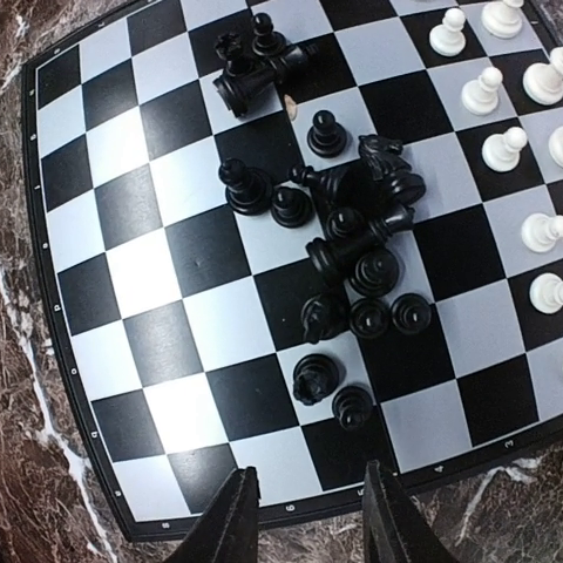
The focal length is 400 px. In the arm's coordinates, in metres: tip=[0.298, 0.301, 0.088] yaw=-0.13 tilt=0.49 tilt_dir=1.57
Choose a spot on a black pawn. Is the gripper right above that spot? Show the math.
Black pawn: pixel (409, 310)
Going straight down, the gripper lands at: (322, 419)
Error right in the picture ~ 0.033 m
Error up in the picture ~ 0.044 m
Picture right, in the arm's axes = (cos(yaw), sin(yaw)) = (cos(-0.13), sin(-0.13)) = (0.992, -0.130)
Picture up, in the arm's axes = (-sin(yaw), cos(yaw)) = (0.130, 0.992)
Move = error right * picture right + error up * picture up = 0.033 * (0.992, -0.130) + 0.044 * (0.130, 0.992) = (0.038, 0.039) m
Goal = tip + move = (0.298, 0.301) + (0.038, 0.039) = (0.336, 0.340) m
Distance to move = sqrt(0.038**2 + 0.039**2) = 0.054 m
Lined up (within 0.02 m)? 0.054 >= 0.02, so no
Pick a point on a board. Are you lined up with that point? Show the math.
Board: pixel (175, 293)
Going straight down, the gripper lands at: (322, 419)
Error right in the picture ~ -0.061 m
Error up in the picture ~ 0.050 m
Picture right, in the arm's axes = (cos(yaw), sin(yaw)) = (cos(-0.13), sin(-0.13)) = (0.992, -0.130)
Picture up, in the arm's axes = (-sin(yaw), cos(yaw)) = (0.130, 0.992)
Move = error right * picture right + error up * picture up = -0.061 * (0.992, -0.130) + 0.050 * (0.130, 0.992) = (-0.054, 0.058) m
Goal = tip + move = (0.298, 0.301) + (-0.054, 0.058) = (0.244, 0.359) m
Distance to move = sqrt((-0.054)**2 + 0.058**2) = 0.079 m
Lined up (within 0.02 m)? 0.079 >= 0.02, so no
